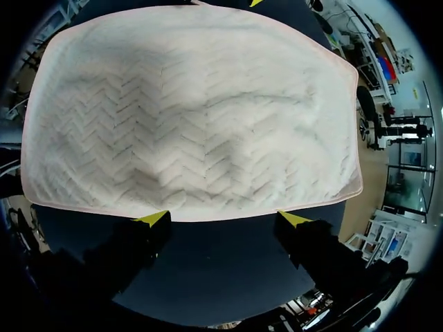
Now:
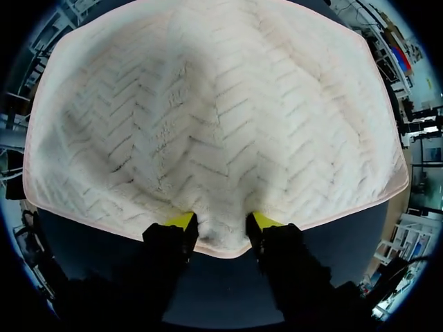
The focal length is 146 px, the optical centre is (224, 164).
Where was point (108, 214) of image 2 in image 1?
[115, 203]
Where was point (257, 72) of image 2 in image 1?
[238, 96]
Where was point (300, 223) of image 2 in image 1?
[262, 210]
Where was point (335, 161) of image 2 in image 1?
[293, 167]
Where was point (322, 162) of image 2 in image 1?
[281, 167]
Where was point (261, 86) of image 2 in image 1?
[240, 109]
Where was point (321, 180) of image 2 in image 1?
[279, 180]
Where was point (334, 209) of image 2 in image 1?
[291, 202]
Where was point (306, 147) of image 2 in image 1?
[269, 156]
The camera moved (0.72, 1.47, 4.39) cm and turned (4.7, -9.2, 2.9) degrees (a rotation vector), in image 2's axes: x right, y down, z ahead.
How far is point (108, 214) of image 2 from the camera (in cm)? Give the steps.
Match in image 1: (115, 203)
Lens distortion: too large to triangulate
Depth by eye: about 9.3 cm
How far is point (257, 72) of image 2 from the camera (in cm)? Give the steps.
Match in image 1: (238, 96)
Lens distortion: too large to triangulate
Depth by eye: about 10.4 cm
